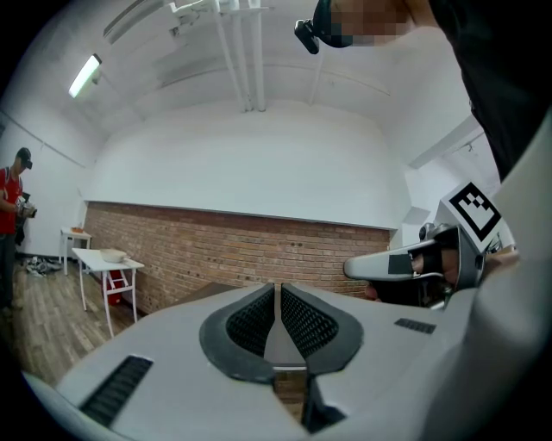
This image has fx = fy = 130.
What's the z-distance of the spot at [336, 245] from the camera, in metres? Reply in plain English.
About 1.18 metres from the camera.
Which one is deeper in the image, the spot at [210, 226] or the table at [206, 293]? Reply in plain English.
It would be the spot at [210, 226].
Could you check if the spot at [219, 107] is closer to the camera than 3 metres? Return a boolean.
True
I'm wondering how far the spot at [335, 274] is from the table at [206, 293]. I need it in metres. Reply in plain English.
My estimate is 1.11 metres.
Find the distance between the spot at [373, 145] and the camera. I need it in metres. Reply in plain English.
Looks like 1.28 metres.
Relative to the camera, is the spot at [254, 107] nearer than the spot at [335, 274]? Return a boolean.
False
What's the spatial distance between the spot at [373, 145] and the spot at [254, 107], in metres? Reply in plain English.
It's about 1.62 metres.
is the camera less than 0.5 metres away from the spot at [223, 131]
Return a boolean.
False
